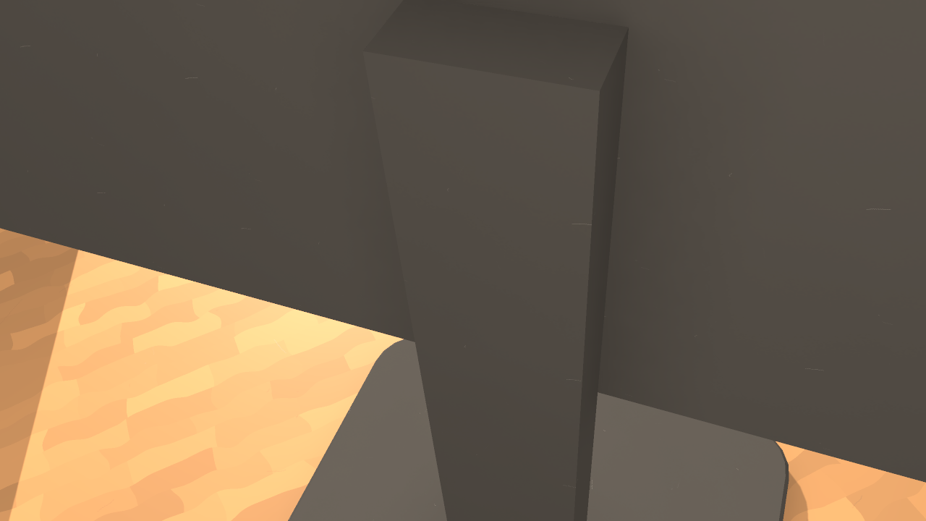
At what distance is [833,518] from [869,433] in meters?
0.160

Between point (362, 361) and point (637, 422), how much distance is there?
156mm

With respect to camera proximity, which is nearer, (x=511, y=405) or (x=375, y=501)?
(x=511, y=405)

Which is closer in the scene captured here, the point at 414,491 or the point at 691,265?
the point at 691,265

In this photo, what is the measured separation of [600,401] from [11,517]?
30.5cm

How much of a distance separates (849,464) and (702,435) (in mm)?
72

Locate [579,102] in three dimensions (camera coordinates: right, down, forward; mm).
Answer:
(25, -34, 181)

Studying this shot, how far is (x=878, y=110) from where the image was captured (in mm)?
186

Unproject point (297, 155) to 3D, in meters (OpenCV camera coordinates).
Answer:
(-0.052, -0.033, 0.269)

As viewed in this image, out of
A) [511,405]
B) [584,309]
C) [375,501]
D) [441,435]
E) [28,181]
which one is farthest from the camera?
[375,501]

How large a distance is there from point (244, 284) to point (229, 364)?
0.163 meters

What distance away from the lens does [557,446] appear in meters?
0.286

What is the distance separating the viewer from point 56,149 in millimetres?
319

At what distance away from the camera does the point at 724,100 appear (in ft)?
0.650

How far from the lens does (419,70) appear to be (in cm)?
19.1

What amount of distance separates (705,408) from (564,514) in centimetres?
7.2

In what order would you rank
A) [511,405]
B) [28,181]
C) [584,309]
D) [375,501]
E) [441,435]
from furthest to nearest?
[375,501] > [28,181] > [441,435] > [511,405] > [584,309]

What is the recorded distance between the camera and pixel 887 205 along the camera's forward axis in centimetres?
20.2

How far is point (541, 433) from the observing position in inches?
11.15

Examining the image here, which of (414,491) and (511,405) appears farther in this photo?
(414,491)

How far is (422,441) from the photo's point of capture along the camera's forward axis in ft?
1.418

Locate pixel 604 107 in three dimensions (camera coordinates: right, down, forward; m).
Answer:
(0.031, -0.033, 0.186)

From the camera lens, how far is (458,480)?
1.089 ft
